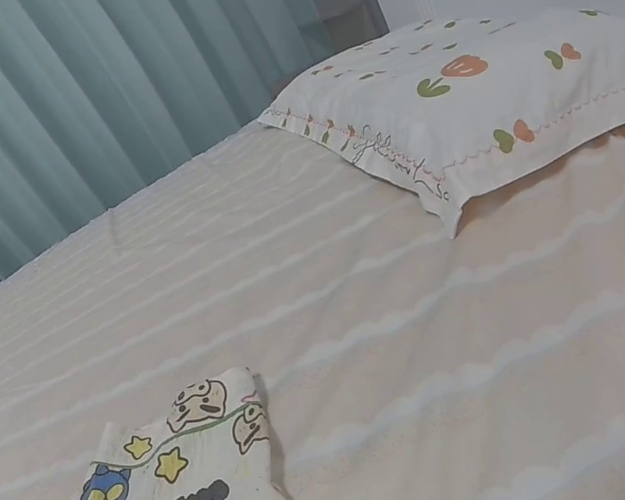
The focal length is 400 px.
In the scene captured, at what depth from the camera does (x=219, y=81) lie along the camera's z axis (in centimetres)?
140.8

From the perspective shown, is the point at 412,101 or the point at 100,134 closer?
the point at 412,101

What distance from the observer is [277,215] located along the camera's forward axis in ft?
1.753

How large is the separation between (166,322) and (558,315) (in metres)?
0.365

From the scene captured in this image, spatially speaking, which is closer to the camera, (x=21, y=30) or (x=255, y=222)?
(x=255, y=222)

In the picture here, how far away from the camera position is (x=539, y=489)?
0.545ft

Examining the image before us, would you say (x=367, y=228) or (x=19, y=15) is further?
(x=19, y=15)

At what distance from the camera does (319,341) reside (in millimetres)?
305

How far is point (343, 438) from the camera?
0.226 metres

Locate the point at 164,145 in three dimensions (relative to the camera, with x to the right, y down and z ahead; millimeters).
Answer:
(-505, -388, 1398)

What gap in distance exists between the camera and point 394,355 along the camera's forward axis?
0.268m

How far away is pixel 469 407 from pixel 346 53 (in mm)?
821

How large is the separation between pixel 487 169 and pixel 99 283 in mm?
589

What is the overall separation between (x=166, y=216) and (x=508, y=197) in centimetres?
60.9

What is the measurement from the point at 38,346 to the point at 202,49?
46.54 inches

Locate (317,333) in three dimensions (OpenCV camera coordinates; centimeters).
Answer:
(0.5, 6.4, 31.4)

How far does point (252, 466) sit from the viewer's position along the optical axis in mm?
213

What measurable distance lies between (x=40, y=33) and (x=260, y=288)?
53.01 inches

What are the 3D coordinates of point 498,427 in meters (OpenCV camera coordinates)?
(0.104, 0.088, 0.201)

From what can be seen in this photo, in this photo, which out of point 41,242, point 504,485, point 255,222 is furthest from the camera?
point 41,242

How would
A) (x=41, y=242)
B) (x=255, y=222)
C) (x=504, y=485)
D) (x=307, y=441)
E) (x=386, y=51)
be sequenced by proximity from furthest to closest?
(x=41, y=242) → (x=386, y=51) → (x=255, y=222) → (x=307, y=441) → (x=504, y=485)

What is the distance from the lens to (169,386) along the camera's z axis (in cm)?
32.3

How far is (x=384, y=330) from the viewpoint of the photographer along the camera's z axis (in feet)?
0.960
